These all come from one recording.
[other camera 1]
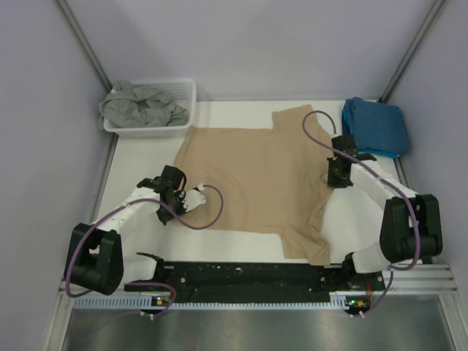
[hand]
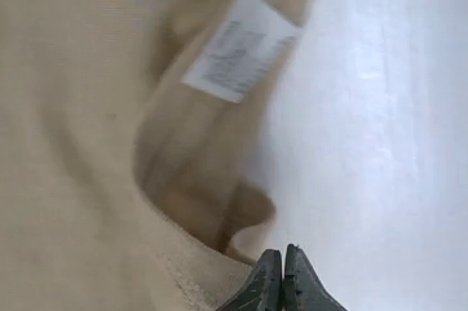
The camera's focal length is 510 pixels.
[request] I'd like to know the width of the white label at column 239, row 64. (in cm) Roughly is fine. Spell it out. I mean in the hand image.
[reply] two centimetres
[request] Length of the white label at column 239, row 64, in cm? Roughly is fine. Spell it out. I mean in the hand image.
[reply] three centimetres
